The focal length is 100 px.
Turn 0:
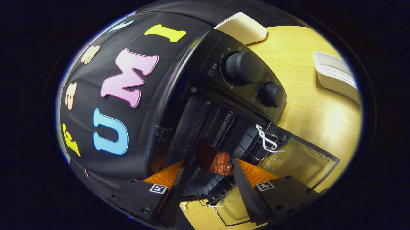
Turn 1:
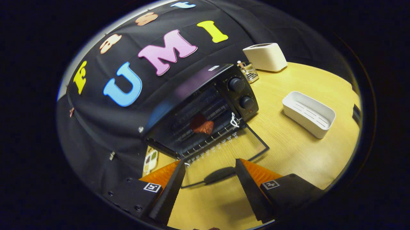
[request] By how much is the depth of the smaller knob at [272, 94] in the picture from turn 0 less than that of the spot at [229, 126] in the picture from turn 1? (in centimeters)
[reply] 20.2 cm
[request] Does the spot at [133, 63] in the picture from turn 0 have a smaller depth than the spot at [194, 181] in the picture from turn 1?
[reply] No
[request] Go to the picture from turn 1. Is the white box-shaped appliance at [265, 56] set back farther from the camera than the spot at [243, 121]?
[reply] Yes
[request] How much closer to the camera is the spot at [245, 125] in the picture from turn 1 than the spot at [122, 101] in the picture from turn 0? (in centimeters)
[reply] 15.8 cm
